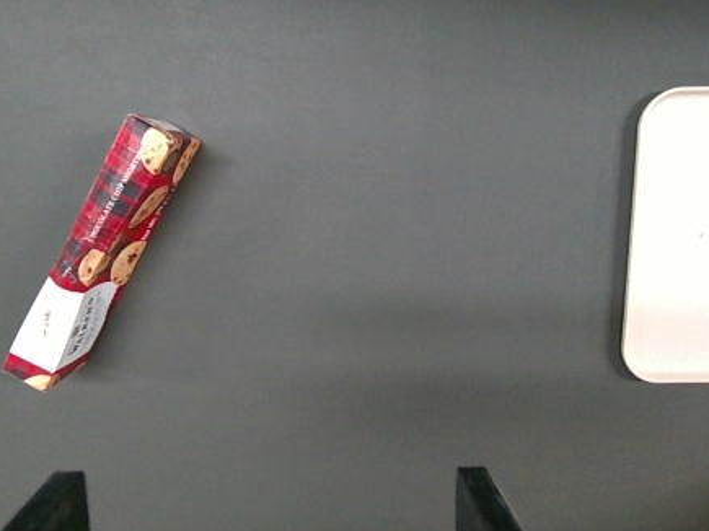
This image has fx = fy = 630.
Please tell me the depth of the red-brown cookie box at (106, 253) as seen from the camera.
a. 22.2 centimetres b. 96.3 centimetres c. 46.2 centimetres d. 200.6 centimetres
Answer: c. 46.2 centimetres
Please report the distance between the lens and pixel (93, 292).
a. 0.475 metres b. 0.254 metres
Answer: a. 0.475 metres
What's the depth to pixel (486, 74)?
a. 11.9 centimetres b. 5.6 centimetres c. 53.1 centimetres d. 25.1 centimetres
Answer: c. 53.1 centimetres
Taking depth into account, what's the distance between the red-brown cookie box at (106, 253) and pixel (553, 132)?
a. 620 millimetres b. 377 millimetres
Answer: b. 377 millimetres
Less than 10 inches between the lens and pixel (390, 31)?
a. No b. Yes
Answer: a. No
